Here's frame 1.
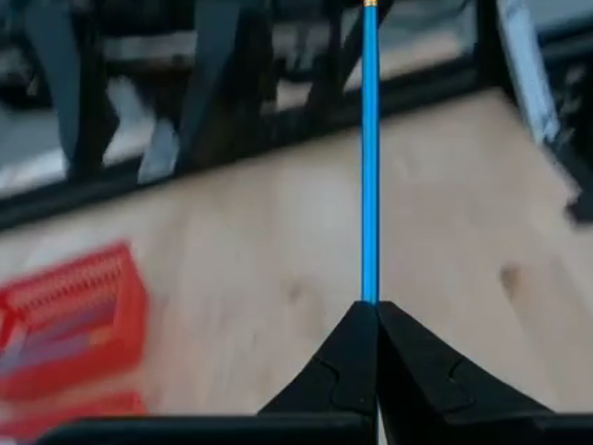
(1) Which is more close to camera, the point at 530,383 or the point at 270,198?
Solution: the point at 530,383
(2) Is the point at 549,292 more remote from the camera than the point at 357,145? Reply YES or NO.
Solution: NO
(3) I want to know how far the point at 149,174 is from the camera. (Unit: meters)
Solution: 0.57 meters
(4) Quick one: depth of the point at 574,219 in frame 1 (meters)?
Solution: 0.35 meters
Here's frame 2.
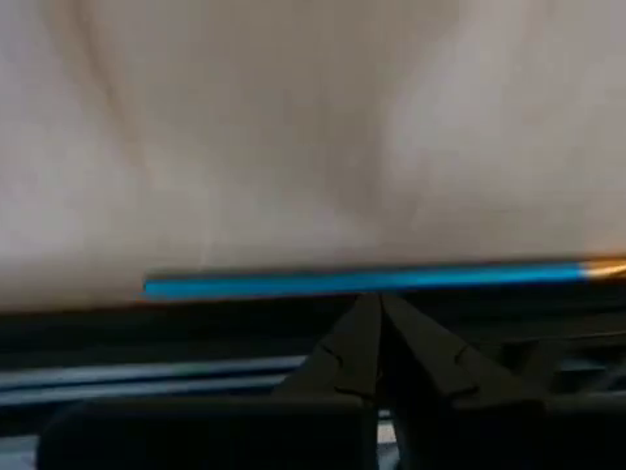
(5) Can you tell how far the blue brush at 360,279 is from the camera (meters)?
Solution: 0.14 meters
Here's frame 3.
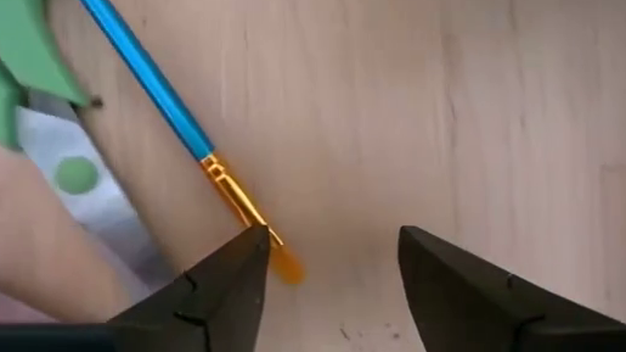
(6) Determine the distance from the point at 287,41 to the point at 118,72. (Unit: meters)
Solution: 0.04 meters
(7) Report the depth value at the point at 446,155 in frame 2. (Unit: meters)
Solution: 0.10 meters
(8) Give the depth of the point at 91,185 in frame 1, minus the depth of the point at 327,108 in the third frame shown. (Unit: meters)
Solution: 0.50 meters
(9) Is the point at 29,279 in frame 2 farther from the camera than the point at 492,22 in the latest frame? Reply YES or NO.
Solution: YES
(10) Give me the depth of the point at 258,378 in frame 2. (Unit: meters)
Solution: 0.13 meters
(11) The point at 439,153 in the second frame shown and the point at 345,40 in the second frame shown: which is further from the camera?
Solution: the point at 439,153 in the second frame shown
